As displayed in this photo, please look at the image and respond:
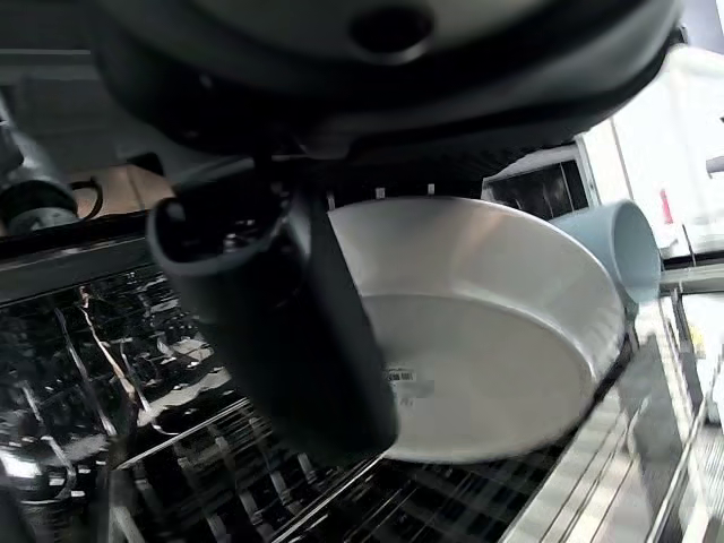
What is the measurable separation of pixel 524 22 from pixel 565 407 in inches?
4.26

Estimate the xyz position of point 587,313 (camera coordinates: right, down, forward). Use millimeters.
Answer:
(62, 9, 94)

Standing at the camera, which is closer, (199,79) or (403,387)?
(199,79)

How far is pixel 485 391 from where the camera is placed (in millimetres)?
109

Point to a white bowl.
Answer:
(487, 338)

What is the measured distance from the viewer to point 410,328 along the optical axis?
0.297 feet

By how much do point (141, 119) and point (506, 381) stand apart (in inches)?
4.29

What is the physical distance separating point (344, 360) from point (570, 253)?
0.068m

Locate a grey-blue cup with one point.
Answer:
[617, 243]

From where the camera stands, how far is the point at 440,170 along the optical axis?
0.074 metres

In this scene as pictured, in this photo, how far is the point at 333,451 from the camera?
3.54 inches

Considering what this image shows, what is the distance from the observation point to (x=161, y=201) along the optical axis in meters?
0.066

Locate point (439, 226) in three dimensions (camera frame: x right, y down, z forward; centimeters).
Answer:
(2.0, -1.4, 8.9)

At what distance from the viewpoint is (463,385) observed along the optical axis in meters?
0.107

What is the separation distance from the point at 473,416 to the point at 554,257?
63 millimetres

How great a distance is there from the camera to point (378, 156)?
5.9cm

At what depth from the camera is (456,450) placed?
5.50 inches

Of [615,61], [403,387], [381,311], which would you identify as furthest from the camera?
[403,387]

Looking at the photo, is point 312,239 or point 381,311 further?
point 381,311
